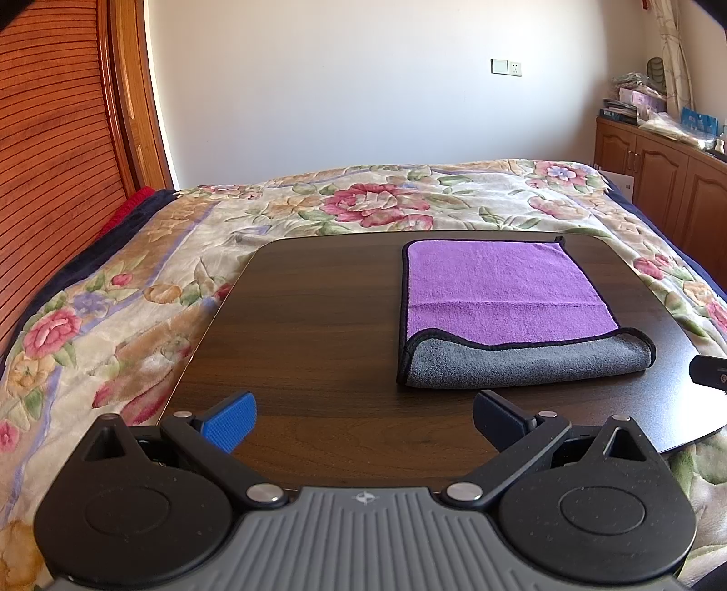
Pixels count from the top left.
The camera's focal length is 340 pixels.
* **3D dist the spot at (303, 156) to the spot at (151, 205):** 1036 mm
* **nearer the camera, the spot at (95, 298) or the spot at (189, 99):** the spot at (95, 298)
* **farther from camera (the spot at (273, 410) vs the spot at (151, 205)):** the spot at (151, 205)
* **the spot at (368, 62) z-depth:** 1330 mm
